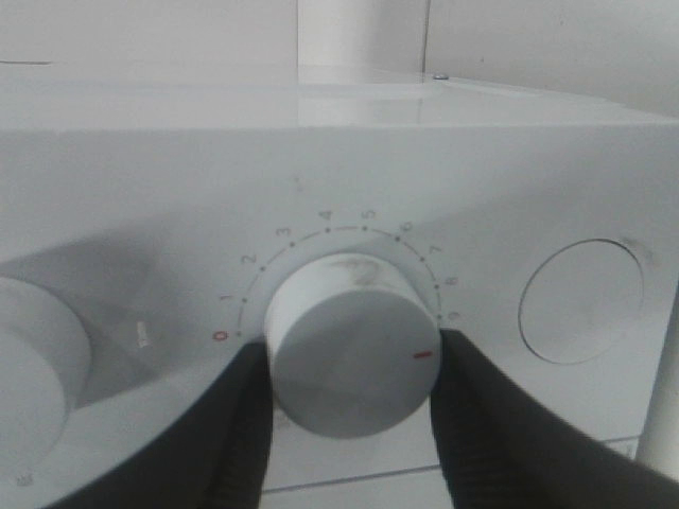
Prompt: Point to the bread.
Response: I can't spot any bread.

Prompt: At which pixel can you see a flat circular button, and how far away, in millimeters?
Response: column 579, row 301, 134 mm

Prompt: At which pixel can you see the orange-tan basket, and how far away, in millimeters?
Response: I'd need a view that shows the orange-tan basket, and this one doesn't.

